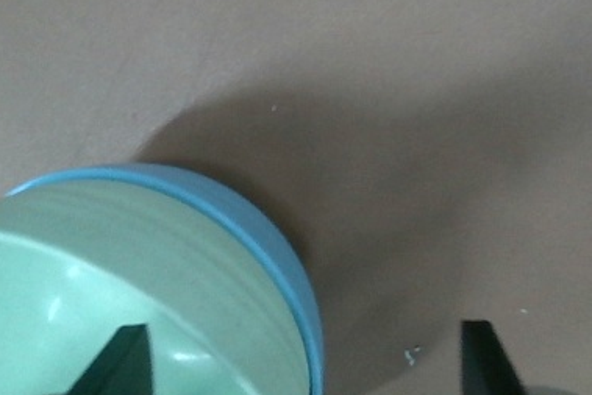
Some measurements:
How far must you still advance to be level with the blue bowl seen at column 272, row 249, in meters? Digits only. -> 0.018
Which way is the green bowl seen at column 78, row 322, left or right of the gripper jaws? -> left
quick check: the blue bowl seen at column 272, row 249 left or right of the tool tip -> left
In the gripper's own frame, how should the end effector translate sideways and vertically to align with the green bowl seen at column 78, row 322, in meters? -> left 0.087; down 0.021
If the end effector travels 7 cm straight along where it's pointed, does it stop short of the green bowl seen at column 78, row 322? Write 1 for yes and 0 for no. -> 0
